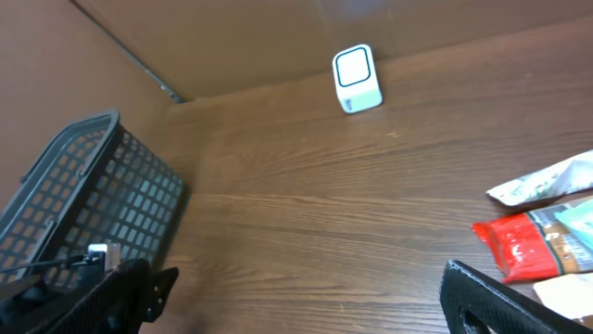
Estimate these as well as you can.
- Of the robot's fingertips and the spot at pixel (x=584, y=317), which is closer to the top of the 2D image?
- the robot's fingertips
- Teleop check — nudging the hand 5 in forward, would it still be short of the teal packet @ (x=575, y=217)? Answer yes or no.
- yes
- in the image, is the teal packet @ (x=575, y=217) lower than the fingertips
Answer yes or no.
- no
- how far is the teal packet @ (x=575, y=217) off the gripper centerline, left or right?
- right 33.9 cm
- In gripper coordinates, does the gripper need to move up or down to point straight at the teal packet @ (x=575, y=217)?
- down
